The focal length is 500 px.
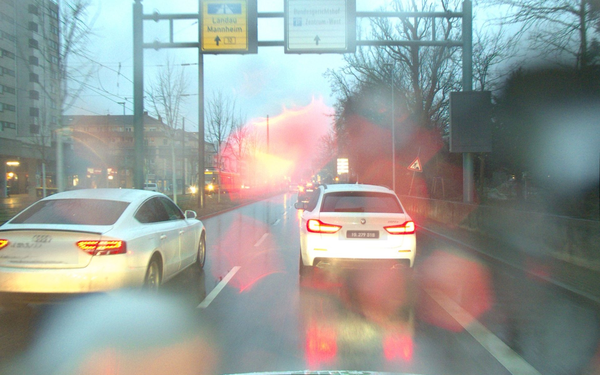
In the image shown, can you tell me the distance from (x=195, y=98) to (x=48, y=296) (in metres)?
12.7

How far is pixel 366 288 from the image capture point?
23.0ft

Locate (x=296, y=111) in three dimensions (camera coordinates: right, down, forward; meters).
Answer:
(-0.29, -2.33, 16.92)

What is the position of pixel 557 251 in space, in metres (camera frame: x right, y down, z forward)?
(4.83, 1.23, 9.64)

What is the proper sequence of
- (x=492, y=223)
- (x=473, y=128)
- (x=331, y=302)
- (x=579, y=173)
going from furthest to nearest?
(x=473, y=128) > (x=492, y=223) > (x=579, y=173) > (x=331, y=302)

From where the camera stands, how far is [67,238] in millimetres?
4711

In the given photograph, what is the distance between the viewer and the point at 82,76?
40.1 ft

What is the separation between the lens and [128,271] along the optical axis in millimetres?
5133

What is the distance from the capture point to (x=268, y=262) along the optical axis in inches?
282

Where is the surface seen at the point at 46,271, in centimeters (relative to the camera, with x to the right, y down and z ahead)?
(-237, 76, 462)

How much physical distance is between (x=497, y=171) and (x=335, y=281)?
68.6 feet

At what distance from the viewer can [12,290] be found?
165 inches

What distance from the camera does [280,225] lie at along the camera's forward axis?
6.99 m

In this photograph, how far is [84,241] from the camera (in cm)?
475

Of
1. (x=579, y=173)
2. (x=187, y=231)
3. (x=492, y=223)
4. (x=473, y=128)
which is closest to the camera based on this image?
(x=187, y=231)

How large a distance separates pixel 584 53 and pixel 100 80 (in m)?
11.2

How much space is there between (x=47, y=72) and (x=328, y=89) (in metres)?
8.40

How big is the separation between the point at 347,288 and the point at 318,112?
413 inches

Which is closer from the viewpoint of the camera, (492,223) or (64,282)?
(64,282)

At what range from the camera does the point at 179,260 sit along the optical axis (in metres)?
7.03

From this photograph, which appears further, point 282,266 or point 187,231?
point 187,231

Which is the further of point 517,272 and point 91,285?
point 517,272

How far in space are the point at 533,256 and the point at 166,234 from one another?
24.9ft
